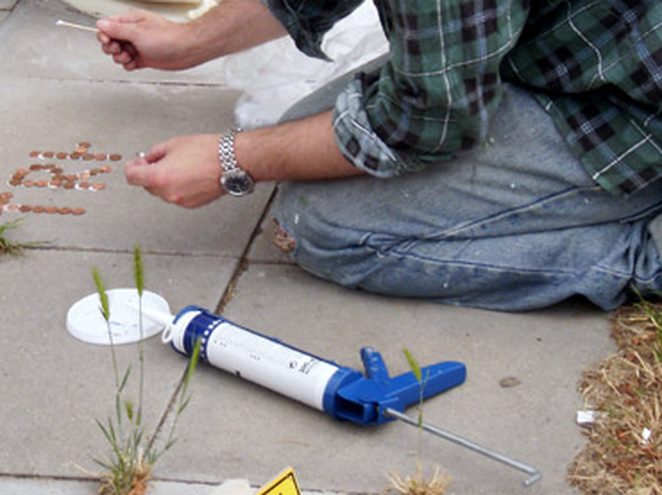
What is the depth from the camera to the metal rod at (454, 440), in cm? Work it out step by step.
Opposite edges: (390, 409), (536, 482)
Real size across the line of sight ≈ 25.7 cm
Apparent size = sqrt((536 - 390)^2 + (482 - 409)^2) = 163 px
Focal length ≈ 1470 px
Depth = focal length * real size / apparent size = 1470 * 25.7 / 163 = 231.8 cm
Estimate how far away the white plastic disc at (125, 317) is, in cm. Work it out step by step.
Opposite edges: (65, 322), (171, 311)
Real size across the line of sight ≈ 20.1 cm
Apparent size = sqrt((171 - 65)^2 + (322 - 311)^2) = 107 px
Depth = focal length * real size / apparent size = 1470 * 20.1 / 107 = 276.1 cm
